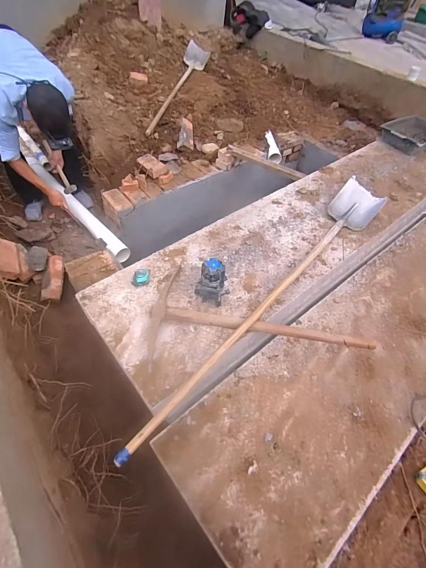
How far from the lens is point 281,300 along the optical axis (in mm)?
1239

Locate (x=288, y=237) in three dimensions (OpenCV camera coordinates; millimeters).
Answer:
(382, -236, 1509)

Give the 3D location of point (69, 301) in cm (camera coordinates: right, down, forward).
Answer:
(-79.0, 9.5, 162.8)

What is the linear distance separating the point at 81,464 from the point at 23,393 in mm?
320

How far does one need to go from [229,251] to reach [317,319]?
515mm

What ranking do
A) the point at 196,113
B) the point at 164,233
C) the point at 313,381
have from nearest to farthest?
the point at 313,381, the point at 164,233, the point at 196,113

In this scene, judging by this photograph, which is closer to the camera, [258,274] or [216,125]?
[258,274]

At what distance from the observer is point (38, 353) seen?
1.267m

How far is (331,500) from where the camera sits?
35.71 inches

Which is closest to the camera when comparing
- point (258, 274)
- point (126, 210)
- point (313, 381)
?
point (313, 381)

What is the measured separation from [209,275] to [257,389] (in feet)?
1.549

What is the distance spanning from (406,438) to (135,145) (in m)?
2.273

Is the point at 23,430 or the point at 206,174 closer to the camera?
the point at 23,430

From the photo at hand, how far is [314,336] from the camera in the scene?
1092 mm

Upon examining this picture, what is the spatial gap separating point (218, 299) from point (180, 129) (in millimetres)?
1748

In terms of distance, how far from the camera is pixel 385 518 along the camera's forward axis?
3.285ft

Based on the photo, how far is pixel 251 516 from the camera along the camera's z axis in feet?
2.860

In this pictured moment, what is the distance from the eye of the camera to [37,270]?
1.570 meters

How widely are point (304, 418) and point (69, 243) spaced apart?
1.669m

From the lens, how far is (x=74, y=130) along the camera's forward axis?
1991 millimetres

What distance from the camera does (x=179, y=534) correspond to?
112.3cm

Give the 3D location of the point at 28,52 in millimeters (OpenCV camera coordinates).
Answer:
(-853, -1069, 1371)

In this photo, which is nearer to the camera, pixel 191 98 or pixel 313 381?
pixel 313 381
